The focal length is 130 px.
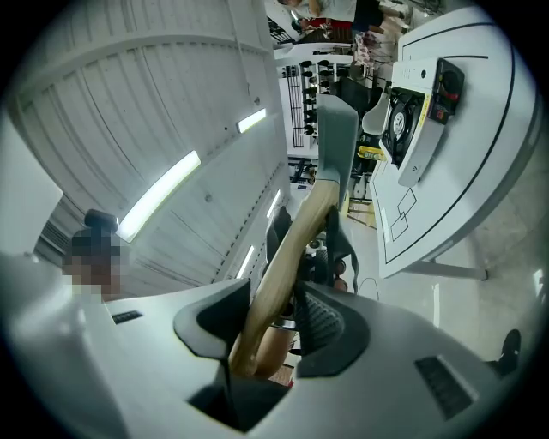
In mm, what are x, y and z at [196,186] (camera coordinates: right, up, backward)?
(-1255, 522, -1874)

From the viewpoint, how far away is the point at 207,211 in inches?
86.98

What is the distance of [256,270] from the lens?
4.68 metres

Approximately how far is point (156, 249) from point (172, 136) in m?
1.53

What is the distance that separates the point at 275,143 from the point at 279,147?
0.608 feet

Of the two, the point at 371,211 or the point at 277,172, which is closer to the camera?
the point at 371,211

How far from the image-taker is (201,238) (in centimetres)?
218.1

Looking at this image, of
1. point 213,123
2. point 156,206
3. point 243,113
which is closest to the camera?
point 156,206

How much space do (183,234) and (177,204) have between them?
49.0 cm

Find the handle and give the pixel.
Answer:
(286,248)

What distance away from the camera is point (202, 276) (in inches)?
90.45

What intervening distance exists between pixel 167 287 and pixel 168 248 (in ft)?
2.23

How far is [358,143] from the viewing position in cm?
185.2

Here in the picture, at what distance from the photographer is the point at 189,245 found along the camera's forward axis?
1943 millimetres

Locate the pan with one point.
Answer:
(336,141)

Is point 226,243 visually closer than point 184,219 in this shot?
No

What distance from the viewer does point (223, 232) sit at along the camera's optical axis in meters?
2.75

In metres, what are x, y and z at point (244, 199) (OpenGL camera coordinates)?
(-0.755, 0.505, -3.279)

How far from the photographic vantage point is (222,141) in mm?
2125
